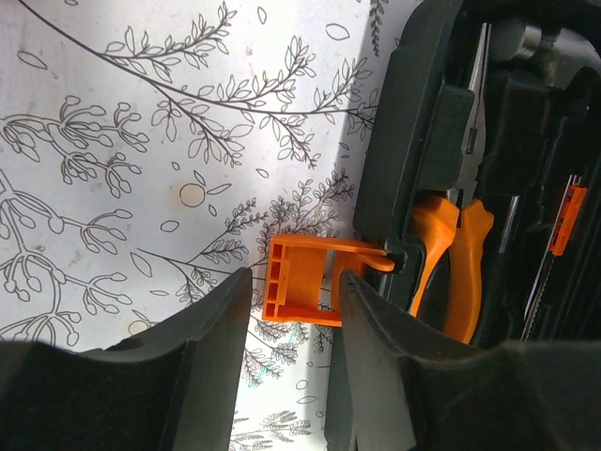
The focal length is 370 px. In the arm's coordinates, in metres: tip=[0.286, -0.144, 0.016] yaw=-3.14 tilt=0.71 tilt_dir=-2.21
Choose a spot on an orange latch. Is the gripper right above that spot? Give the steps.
Orange latch: at (297, 256)
Where the gripper would land: (290, 273)
Offset right in the picture ~ 0.003 m
Offset up in the picture ~ 0.007 m
Picture right, in the arm's axes = (cos(yaw), sin(yaw)) = (cos(-3.14), sin(-3.14)) = (-1.000, -0.002)
Picture up, in the arm's axes = (-sin(yaw), cos(yaw)) = (0.002, -1.000)
Move = offset right * picture right + offset up * picture up = 0.003 * (-1.000, -0.002) + 0.007 * (0.002, -1.000) = (-0.003, -0.007) m
Target = tip + move = (0.286, -0.144) + (-0.003, -0.007) = (0.283, -0.151) m
Distance to move = sqrt((-0.003)**2 + (-0.007)**2) = 0.008 m
Lined up (within 0.02 m)? 0.008 < 0.02, so yes
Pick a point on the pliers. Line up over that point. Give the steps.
Pliers: at (454, 223)
Where the gripper would land: (290, 273)
Offset right in the picture ~ 0.067 m
Offset up in the picture ~ 0.019 m
Picture right, in the arm's axes = (cos(yaw), sin(yaw)) = (cos(-3.14), sin(-3.14)) = (-1.000, -0.002)
Picture up, in the arm's axes = (-sin(yaw), cos(yaw)) = (0.002, -1.000)
Move = offset right * picture right + offset up * picture up = 0.067 * (-1.000, -0.002) + 0.019 * (0.002, -1.000) = (-0.067, -0.019) m
Target = tip + move = (0.286, -0.144) + (-0.067, -0.019) = (0.219, -0.163) m
Distance to move = sqrt((-0.067)**2 + (-0.019)**2) = 0.070 m
Lined up before the move (within 0.02 m)? 0.070 >= 0.02, so no
